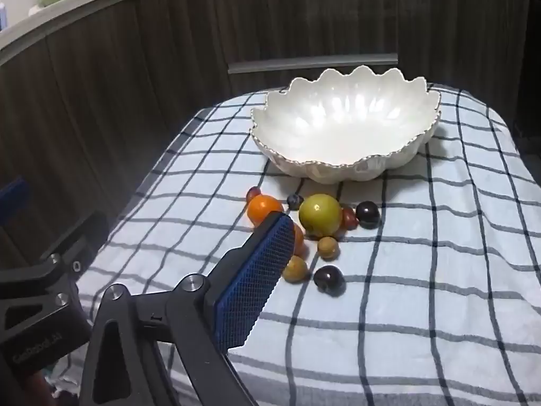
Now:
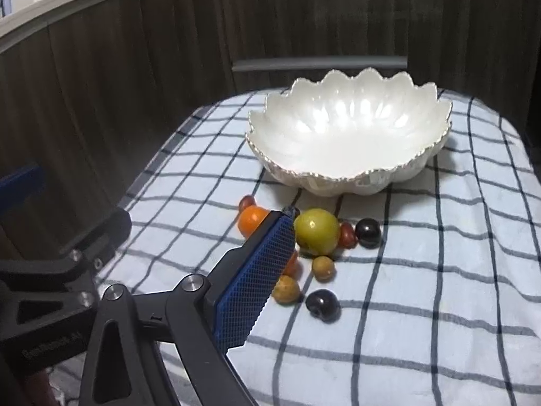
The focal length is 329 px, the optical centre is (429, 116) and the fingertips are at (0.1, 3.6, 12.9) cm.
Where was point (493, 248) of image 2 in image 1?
[482, 224]
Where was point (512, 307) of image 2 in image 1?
[501, 275]
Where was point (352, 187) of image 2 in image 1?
[351, 173]
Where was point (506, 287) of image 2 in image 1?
[495, 257]
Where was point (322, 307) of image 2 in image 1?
[328, 281]
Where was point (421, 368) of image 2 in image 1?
[421, 333]
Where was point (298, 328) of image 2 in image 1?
[307, 302]
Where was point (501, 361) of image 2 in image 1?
[493, 323]
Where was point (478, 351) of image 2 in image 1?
[472, 315]
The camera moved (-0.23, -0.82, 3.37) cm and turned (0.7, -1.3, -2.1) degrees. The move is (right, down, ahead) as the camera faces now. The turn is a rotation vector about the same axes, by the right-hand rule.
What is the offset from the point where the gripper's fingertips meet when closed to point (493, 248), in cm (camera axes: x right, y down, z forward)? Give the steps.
Same point in image 1: (482, 224)
Lens distortion: too large to triangulate
Estimated depth ≈ 29.5 cm
Right of the camera ≈ 6.2 cm
Down from the camera ≈ 12.8 cm
From the fingertips = (right, down, depth) − fingertips = (6.2, 12.8, 29.5) − (0.1, 3.6, 12.9) = (6.1, 9.2, 16.6) cm
Would the fingertips close on that exact spot? no
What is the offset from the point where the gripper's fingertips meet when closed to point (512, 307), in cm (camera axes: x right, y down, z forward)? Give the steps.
Same point in image 1: (501, 275)
Lens distortion: too large to triangulate
Estimated depth ≈ 23.4 cm
Right of the camera ≈ 6.9 cm
Down from the camera ≈ 15.9 cm
From the fingertips = (right, down, depth) − fingertips = (6.9, 15.9, 23.4) − (0.1, 3.6, 12.9) = (6.8, 12.3, 10.5) cm
Would the fingertips close on that exact spot? no
